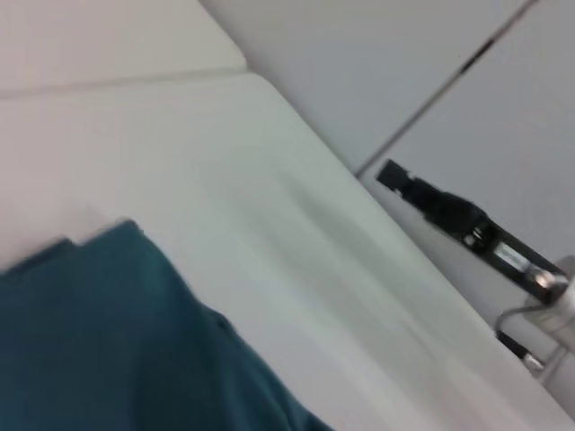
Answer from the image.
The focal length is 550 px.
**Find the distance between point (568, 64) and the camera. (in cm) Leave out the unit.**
49.7

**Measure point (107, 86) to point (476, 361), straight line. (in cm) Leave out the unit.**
43.3

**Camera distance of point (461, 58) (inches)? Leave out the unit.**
21.3

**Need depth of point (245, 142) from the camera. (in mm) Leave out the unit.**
541

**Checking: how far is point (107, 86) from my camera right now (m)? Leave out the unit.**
0.462

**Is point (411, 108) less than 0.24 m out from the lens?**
No

